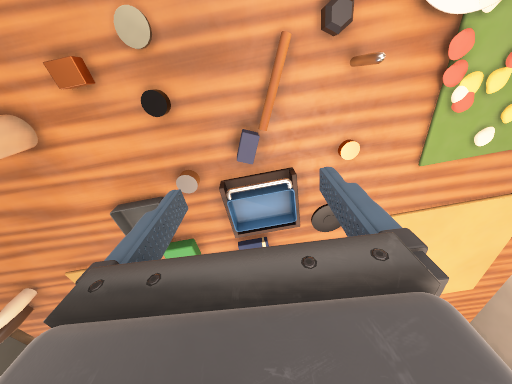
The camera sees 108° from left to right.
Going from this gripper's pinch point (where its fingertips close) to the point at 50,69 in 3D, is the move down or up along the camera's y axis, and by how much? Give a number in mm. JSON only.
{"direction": "up", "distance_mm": 199}

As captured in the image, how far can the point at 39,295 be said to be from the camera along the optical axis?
2.107 ft

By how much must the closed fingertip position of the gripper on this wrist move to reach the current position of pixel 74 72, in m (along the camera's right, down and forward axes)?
(-0.298, -0.197, 0.159)

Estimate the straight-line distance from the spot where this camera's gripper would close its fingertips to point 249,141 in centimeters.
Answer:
23.7

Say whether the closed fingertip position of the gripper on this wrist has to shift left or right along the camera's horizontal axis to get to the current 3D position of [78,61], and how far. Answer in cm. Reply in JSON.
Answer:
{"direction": "left", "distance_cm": 29.2}

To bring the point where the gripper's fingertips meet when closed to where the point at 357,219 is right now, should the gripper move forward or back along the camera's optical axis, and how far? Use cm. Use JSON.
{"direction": "back", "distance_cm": 6.3}

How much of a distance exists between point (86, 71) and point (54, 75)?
0.151 feet

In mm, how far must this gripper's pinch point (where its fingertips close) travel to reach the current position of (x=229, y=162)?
297

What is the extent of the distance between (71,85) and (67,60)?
37mm

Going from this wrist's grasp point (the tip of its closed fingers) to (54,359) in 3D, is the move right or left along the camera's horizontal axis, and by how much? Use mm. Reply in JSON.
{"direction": "left", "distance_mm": 43}

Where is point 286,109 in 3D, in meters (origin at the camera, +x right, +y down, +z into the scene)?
(0.063, -0.170, 0.385)

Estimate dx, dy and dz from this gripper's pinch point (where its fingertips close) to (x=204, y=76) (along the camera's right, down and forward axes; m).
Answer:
(-0.091, -0.212, 0.194)

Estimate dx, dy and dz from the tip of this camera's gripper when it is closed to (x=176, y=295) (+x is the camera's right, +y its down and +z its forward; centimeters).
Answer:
(-1.9, 3.3, -9.8)

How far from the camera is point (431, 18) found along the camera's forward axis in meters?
0.324

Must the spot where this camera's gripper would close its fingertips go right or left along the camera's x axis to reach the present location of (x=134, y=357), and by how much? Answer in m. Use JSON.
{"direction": "left", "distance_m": 0.023}

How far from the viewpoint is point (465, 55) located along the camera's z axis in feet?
1.133

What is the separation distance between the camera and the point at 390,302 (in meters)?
0.044

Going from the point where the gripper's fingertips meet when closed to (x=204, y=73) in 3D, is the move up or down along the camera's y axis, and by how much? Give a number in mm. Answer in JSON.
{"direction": "up", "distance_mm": 216}

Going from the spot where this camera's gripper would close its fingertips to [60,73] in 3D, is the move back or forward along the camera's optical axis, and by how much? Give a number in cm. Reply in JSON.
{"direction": "forward", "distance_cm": 15.8}

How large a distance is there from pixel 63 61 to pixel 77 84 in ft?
0.108
